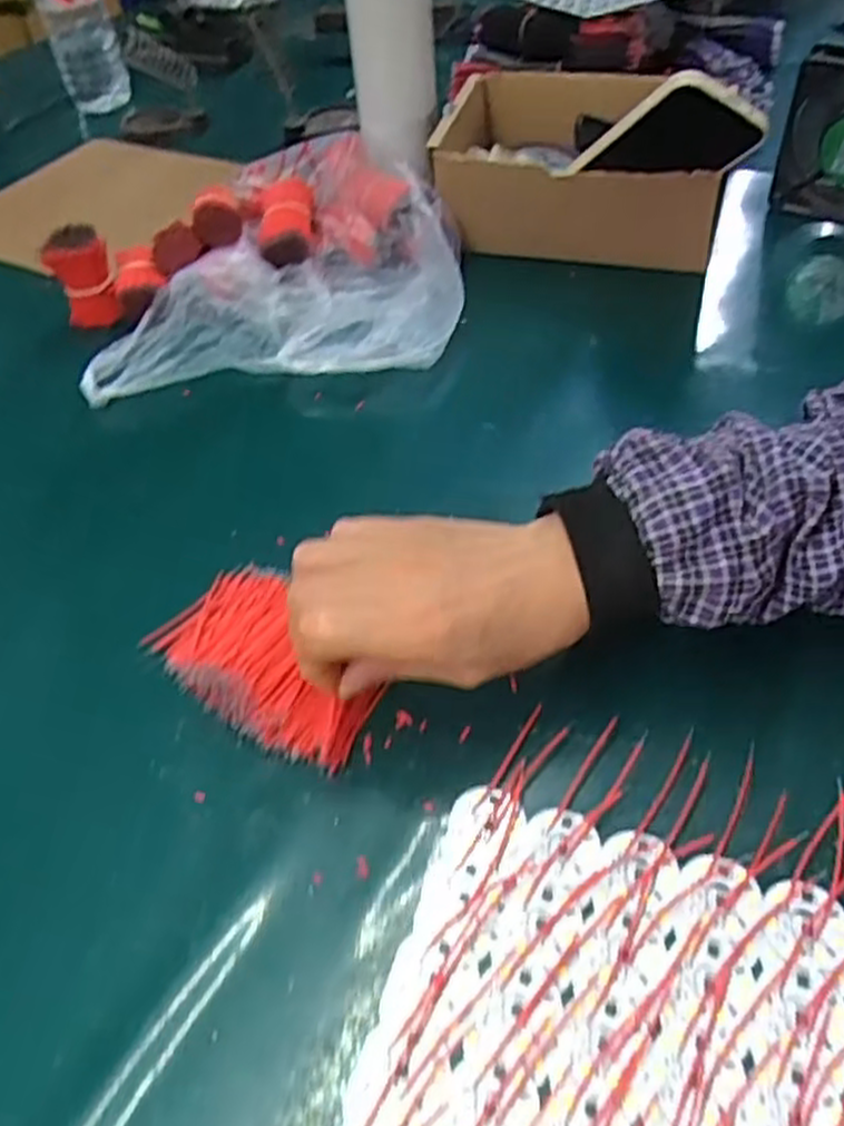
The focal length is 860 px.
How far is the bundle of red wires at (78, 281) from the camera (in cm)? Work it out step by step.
Edges: (67, 225), (92, 329)
Actual span: about 7.8 cm
Span in pixels = sqrt((92 - 67)^2 + (329 - 225)^2) = 107 px
Depth = focal length * actual span / span in pixels = 860 * 7.8 / 107 = 62.7 cm
